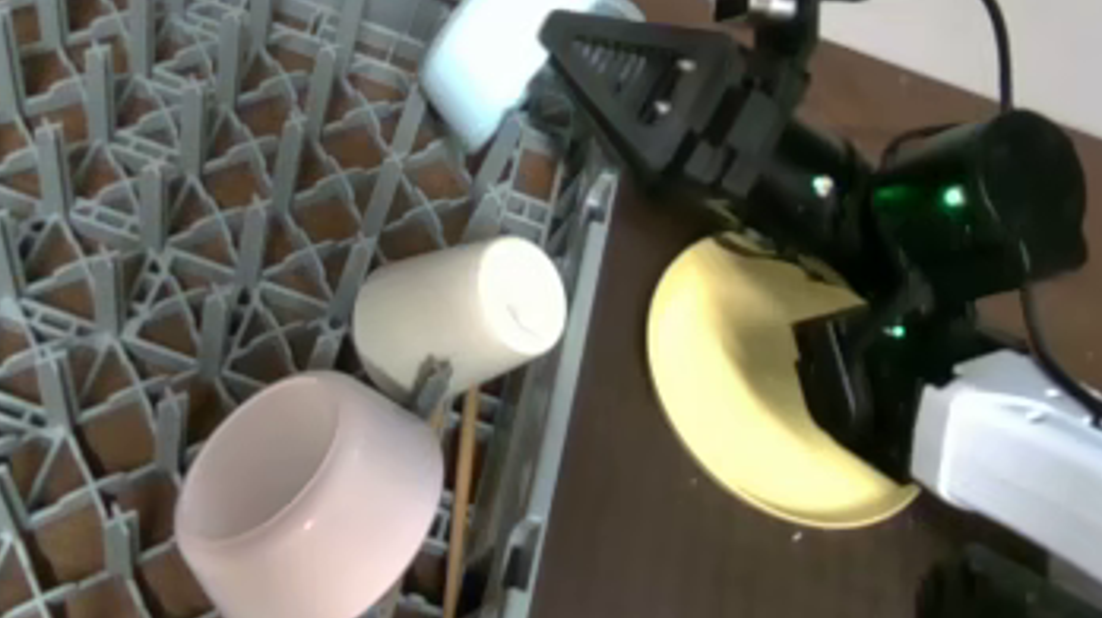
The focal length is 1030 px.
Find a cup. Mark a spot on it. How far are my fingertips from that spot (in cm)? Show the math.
Where the fingertips would meet: pixel (412, 603), depth ≈ 9.5 cm
Cup: pixel (308, 495), depth ≈ 39.5 cm
Ahead = object depth - fingertip depth = 39.5 - 9.5 = 30.0 cm
Right of the fingertips ≈ -4.3 cm
Down from the fingertips ≈ 6.5 cm
Total distance = √(ahead² + right² + down²) = √(30.0² + (-4.3)² + 6.5²) = 31.0 cm
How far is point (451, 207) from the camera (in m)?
0.610
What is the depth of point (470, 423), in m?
0.533
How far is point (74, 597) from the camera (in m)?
0.464
